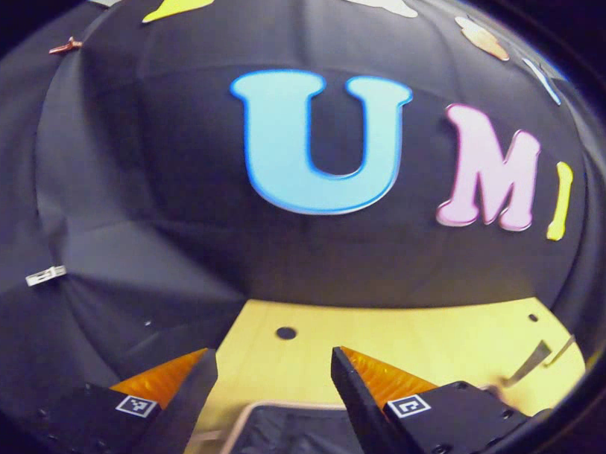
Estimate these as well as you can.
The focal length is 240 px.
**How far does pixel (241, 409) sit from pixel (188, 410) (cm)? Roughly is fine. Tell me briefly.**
The straight-line distance between pixel (188, 410) and pixel (241, 409) is 30 centimetres.

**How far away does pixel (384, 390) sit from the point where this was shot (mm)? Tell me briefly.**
Measured from the camera, pixel (384, 390) is 73 millimetres away.

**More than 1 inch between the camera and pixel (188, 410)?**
yep

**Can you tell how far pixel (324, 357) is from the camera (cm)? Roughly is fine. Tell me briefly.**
Seen from the camera, pixel (324, 357) lies at a depth of 39 centimetres.

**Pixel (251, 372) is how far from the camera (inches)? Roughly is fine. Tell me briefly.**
From the lens, pixel (251, 372) is about 13 inches away.

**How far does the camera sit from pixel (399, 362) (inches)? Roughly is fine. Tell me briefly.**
Looking through the camera, pixel (399, 362) is about 14 inches away.

